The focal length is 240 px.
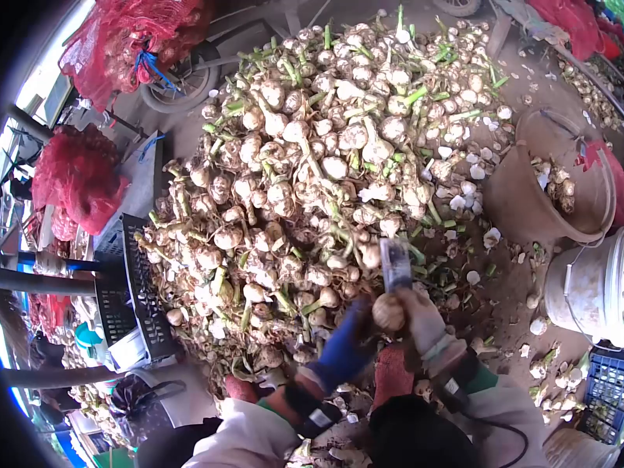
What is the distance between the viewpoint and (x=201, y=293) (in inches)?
20.11

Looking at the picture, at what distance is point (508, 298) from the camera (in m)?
0.448

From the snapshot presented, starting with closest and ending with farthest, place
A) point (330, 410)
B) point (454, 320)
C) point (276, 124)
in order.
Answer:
1. point (330, 410)
2. point (276, 124)
3. point (454, 320)

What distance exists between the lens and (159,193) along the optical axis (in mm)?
708

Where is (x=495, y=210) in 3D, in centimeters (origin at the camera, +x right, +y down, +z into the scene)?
(43.6, -6.1, 45.4)

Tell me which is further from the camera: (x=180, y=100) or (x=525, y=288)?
(x=180, y=100)

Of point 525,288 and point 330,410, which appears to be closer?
point 330,410

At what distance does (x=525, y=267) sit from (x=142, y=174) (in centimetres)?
130.1

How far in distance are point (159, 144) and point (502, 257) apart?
1231 mm

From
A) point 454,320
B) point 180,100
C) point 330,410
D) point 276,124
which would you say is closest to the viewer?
point 330,410

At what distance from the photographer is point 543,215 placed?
0.818 ft

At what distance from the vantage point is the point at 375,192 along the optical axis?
0.490 m

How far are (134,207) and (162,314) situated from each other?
422mm

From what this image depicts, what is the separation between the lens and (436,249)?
20.88 inches

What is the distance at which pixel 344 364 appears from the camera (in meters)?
0.339

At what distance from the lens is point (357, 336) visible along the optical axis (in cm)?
35.2

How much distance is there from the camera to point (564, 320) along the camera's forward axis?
311mm

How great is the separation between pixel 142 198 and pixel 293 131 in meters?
0.641

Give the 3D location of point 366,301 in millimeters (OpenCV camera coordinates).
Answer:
(85, 107, 367)

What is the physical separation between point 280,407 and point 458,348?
28.3 cm

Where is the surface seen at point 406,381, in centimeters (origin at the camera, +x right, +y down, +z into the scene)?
(20.4, 34.0, 44.4)

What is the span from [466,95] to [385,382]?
32.38 inches
